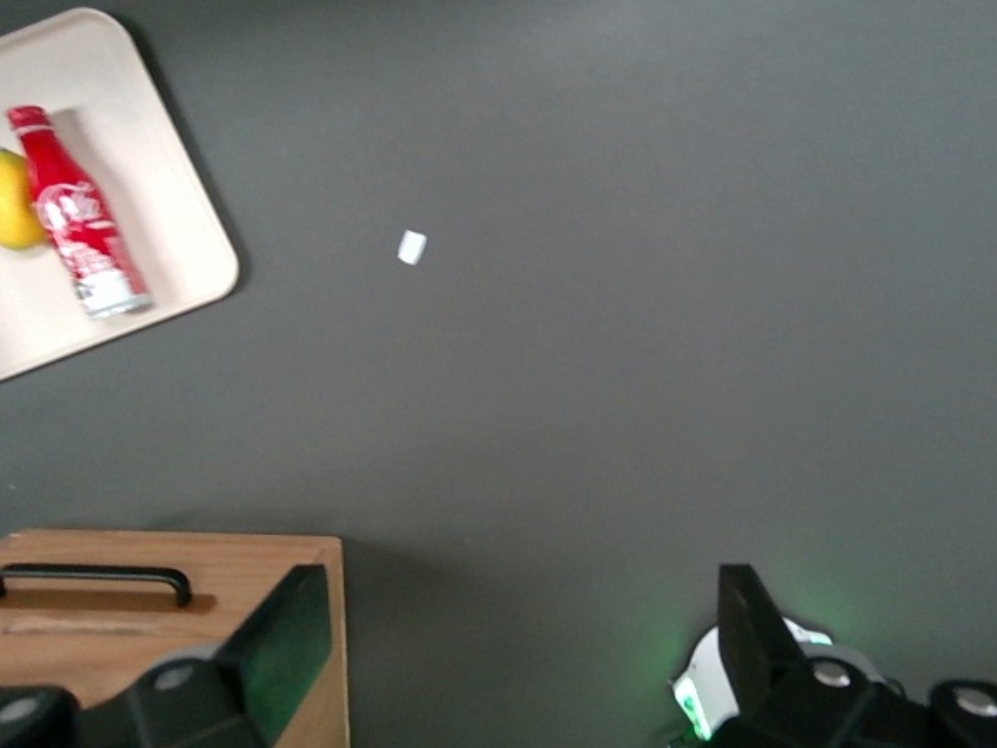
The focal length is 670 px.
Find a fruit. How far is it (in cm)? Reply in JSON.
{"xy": [19, 205], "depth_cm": 58.1}
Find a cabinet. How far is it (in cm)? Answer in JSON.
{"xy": [174, 626], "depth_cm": 51.3}
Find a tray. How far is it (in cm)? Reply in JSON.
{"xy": [181, 229], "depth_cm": 62.4}
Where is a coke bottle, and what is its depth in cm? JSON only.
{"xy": [79, 212], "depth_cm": 58.1}
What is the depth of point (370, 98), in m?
0.606
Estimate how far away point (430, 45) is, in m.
0.599
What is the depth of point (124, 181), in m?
0.613
